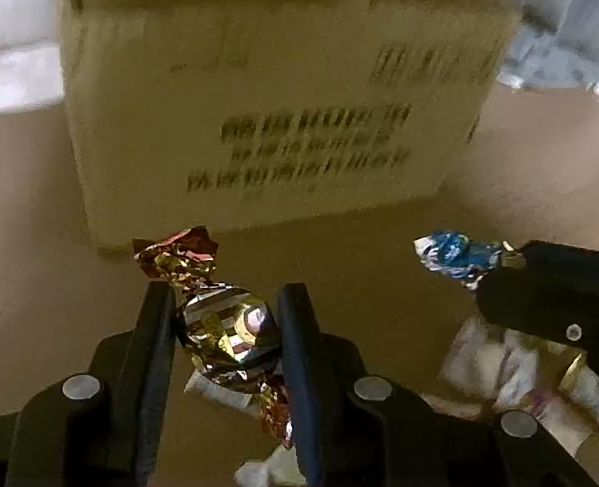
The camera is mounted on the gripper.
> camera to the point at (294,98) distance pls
0.212 meters
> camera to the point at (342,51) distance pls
0.199 meters
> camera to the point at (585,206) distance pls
0.372 meters
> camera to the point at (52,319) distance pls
0.231 meters
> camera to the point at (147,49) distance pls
0.164 meters
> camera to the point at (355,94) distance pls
0.223 meters
